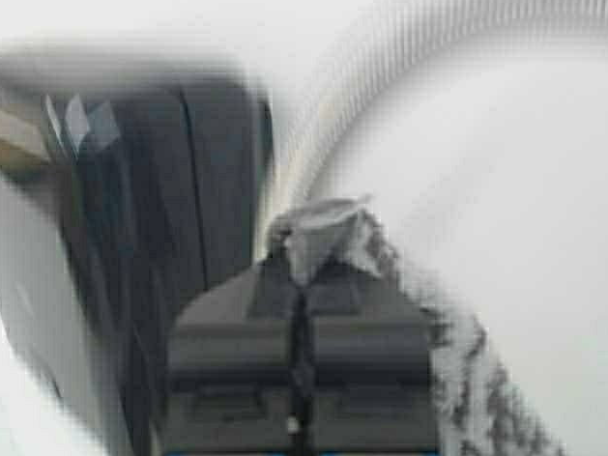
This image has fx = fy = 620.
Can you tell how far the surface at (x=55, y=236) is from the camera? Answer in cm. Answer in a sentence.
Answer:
Relative to the camera, the surface at (x=55, y=236) sits at a depth of 39.8 centimeters.
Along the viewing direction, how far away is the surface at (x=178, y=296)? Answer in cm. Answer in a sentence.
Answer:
The surface at (x=178, y=296) has a depth from the camera of 44.8 centimeters.
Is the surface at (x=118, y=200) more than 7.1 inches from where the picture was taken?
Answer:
yes
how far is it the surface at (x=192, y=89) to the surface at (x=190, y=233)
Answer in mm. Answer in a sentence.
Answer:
A straight line from the surface at (x=192, y=89) to the surface at (x=190, y=233) would be 99 millimeters long.
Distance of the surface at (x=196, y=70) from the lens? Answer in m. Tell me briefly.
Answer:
The surface at (x=196, y=70) is at a depth of 0.470 meters.
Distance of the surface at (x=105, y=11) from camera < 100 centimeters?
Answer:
yes
